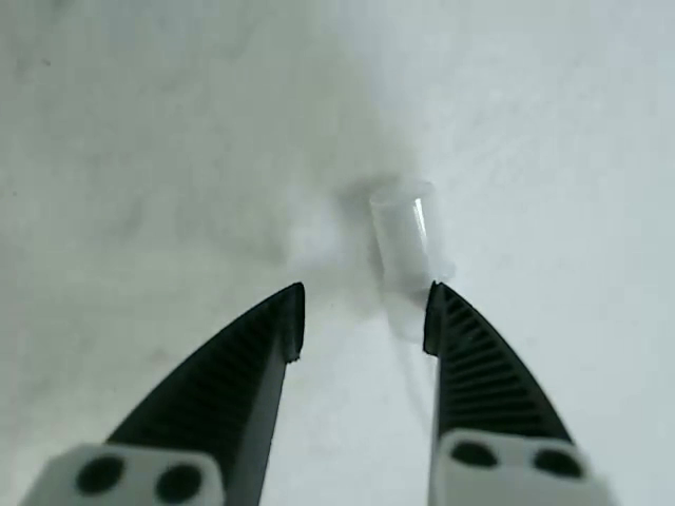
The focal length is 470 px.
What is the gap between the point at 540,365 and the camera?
19.1 cm

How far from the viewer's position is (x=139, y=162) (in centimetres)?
13.8

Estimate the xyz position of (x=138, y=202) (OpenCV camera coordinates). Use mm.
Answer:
(-61, -15, 141)

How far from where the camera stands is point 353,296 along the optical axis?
16.6 centimetres

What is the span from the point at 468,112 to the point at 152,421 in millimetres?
125

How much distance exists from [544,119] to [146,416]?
0.146 meters

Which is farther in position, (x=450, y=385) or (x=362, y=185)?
(x=362, y=185)

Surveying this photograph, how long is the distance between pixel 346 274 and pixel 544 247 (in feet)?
0.243

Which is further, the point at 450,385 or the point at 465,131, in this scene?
the point at 465,131

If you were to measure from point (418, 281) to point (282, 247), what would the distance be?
0.154 feet

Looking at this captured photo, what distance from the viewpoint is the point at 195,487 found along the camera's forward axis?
0.245 feet

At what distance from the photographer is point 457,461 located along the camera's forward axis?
78mm

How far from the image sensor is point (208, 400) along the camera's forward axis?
9.6 centimetres

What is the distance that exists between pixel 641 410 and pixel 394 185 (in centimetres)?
15.5

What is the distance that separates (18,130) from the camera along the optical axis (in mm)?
129

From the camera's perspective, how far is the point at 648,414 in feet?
0.689

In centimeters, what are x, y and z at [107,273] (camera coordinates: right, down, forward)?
(-7.3, 0.6, 14.6)

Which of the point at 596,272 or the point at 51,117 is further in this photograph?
the point at 596,272

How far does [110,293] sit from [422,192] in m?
0.103

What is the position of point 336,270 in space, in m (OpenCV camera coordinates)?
(-0.003, 0.006, 0.161)

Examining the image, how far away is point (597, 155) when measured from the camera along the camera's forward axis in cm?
16.8
